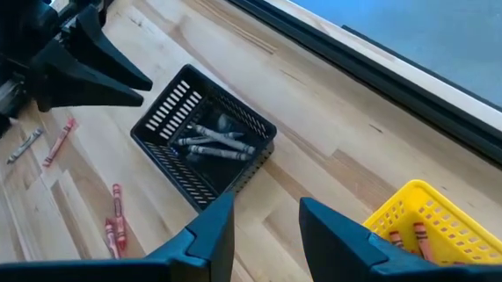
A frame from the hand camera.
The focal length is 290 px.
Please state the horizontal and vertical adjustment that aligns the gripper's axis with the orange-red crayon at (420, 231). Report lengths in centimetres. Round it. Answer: 14 cm right and 9 cm down.
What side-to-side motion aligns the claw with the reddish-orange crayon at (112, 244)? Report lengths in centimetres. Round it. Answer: 19 cm left.
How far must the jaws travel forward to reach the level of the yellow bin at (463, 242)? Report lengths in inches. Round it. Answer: 3 in.
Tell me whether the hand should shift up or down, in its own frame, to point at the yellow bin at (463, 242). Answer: Down.
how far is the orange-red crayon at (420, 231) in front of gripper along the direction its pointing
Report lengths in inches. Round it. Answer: 4 in.
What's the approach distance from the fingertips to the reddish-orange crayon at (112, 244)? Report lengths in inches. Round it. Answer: 8 in.
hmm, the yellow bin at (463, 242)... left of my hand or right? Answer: Right.
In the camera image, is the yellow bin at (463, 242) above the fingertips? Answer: No.
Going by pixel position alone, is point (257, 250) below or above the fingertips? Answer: Below.
